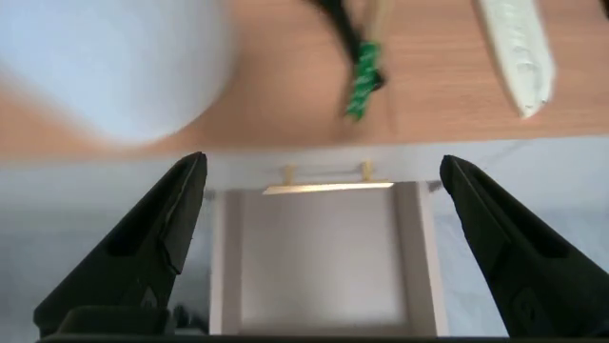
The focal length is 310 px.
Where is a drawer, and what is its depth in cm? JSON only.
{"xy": [326, 266], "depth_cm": 62.3}
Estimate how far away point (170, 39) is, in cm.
19.0
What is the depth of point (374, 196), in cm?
64.7
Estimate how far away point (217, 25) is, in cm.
22.4
